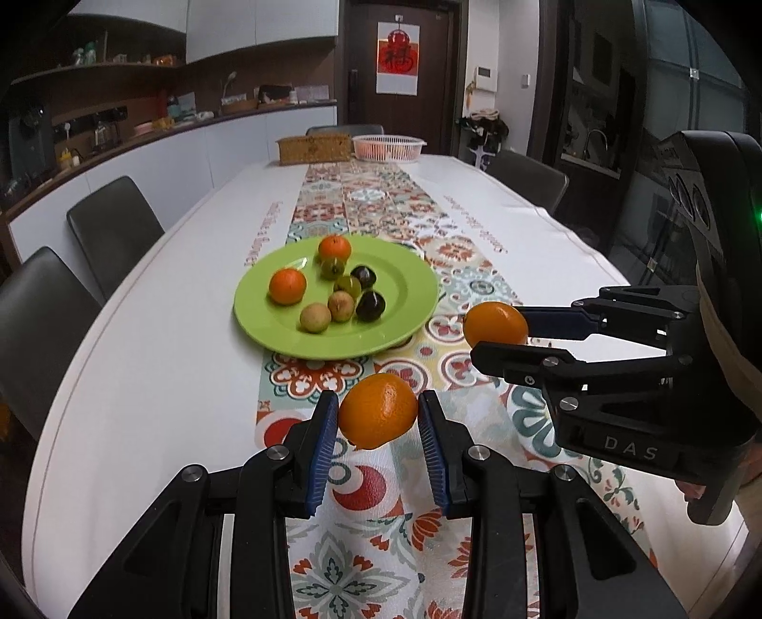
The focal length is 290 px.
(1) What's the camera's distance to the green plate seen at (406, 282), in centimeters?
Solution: 32.5cm
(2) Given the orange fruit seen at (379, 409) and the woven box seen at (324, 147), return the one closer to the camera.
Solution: The orange fruit
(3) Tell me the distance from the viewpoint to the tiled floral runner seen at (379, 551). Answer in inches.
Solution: 5.5in
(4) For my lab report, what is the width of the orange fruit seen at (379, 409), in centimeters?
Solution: 3.4cm
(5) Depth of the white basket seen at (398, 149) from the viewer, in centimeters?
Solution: 87.8cm
